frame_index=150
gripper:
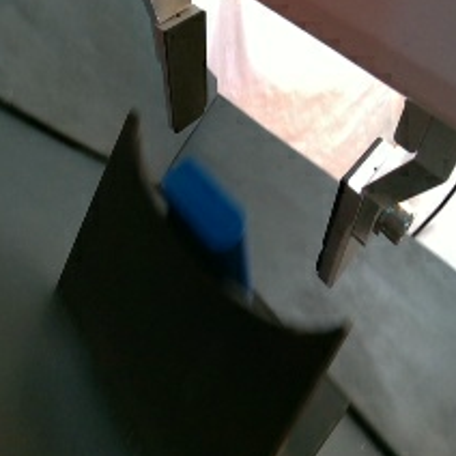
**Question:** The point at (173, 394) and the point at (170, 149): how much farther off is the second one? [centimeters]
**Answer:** The gap is 37.0 cm.

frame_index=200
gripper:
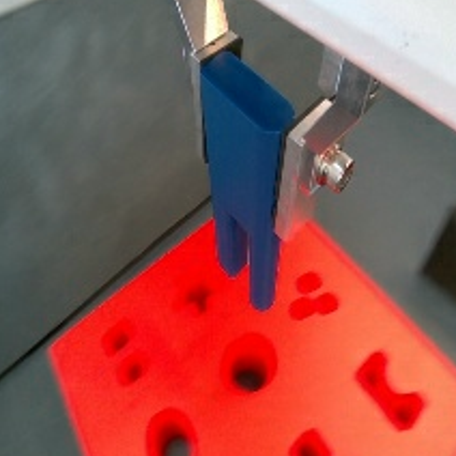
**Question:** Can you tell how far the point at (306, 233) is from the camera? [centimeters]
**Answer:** That's 30.9 cm.

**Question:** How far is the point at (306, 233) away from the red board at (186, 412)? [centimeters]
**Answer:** It's about 15.8 cm.

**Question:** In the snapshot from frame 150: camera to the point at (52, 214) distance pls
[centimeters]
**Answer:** Approximately 22.1 cm.

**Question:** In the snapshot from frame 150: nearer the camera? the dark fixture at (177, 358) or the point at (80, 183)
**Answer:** I'd say the dark fixture at (177, 358).

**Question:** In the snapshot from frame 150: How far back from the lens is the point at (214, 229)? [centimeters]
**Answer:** It's about 11.8 cm away.

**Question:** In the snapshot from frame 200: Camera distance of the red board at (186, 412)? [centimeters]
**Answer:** Depth: 23.2 cm.

